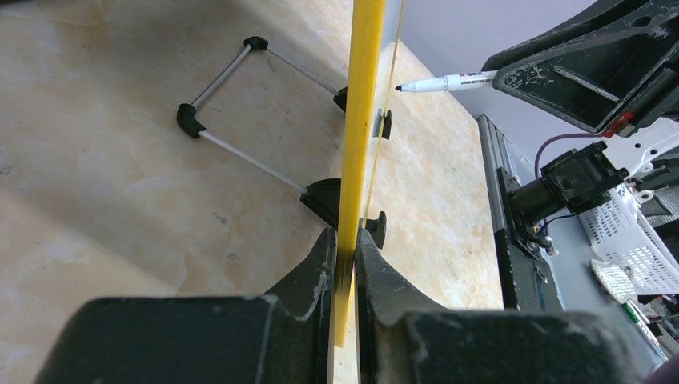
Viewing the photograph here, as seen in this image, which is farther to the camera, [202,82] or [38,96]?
[202,82]

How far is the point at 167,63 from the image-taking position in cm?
24.6

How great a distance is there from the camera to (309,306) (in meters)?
0.082

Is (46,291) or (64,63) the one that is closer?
(46,291)

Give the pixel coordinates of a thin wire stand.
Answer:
[189, 122]

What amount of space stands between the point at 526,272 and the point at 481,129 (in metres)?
0.389

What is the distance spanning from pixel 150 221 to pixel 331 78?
11.05 inches

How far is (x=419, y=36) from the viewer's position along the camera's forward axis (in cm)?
74.8

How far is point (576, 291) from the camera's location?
580mm

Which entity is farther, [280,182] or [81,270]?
[280,182]

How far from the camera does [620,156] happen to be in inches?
18.35

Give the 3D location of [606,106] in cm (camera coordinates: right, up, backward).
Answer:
(16.8, 5.6, -22.1)

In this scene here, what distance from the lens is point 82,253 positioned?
0.153 metres

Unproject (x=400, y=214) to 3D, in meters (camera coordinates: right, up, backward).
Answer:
(0.056, -0.023, -0.349)

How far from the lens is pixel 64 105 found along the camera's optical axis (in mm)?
182

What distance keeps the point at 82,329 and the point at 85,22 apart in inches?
10.29

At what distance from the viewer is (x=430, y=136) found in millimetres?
520

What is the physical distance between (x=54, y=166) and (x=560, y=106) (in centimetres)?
29.5
